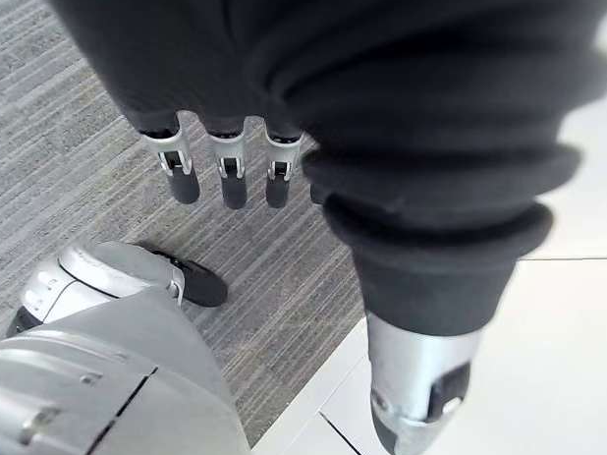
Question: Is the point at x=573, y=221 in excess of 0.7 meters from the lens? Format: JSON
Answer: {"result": false}

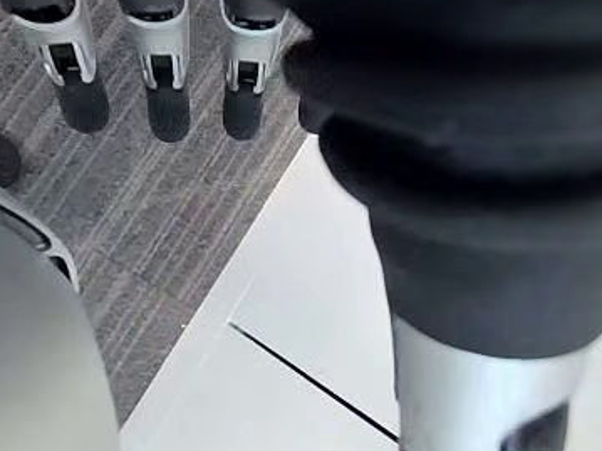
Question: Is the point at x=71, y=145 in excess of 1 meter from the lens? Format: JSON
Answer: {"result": false}

